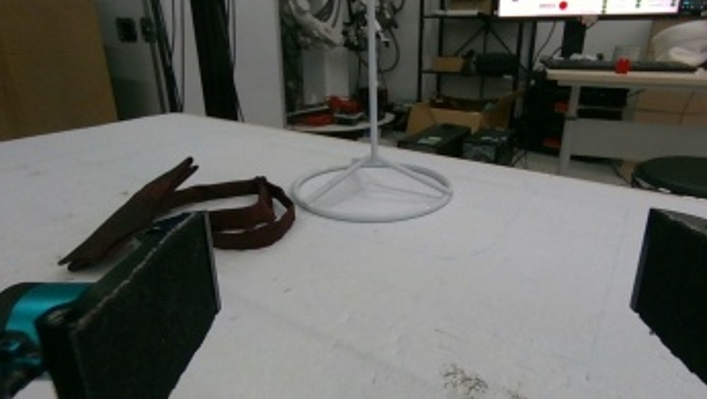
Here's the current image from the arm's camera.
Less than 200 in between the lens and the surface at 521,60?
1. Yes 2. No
1.
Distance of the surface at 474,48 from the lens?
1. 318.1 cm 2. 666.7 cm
1.
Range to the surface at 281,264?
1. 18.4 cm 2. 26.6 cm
2.
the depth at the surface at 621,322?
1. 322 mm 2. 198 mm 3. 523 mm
2.
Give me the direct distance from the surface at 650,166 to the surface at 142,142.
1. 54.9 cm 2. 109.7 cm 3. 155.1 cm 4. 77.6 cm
2.
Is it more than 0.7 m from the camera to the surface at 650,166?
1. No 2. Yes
2.
